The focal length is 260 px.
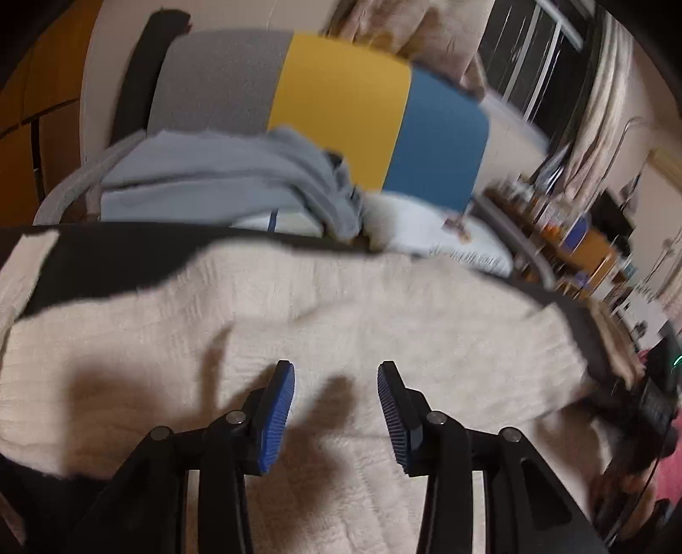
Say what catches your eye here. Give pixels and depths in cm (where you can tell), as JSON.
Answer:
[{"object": "grey-blue garment", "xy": [222, 179], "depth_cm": 42.1}, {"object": "cream knitted garment", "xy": [299, 315], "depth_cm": 17.5}, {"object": "black table", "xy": [107, 256]}]

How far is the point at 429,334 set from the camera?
7.67 inches

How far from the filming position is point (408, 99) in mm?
603

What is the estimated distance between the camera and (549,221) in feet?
3.127

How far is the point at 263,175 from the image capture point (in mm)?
460

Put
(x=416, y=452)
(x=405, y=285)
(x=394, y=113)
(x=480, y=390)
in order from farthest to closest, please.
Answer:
(x=394, y=113) → (x=405, y=285) → (x=480, y=390) → (x=416, y=452)

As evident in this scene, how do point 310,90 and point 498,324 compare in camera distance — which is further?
point 310,90

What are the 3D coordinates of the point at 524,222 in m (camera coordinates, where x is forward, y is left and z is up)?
(0.959, -0.879, 0.345)

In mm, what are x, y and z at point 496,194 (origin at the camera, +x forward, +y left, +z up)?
(1084, -820, 523)

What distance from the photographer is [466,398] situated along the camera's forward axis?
16.3cm

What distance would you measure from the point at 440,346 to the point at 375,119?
698 mm

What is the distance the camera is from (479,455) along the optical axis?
0.199ft

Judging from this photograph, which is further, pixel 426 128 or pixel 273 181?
pixel 426 128

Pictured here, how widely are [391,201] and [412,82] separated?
0.417 m

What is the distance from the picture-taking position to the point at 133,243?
7.87 inches

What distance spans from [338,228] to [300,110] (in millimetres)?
361

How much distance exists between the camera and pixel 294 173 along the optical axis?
1.633 feet

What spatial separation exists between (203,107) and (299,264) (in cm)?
67.2
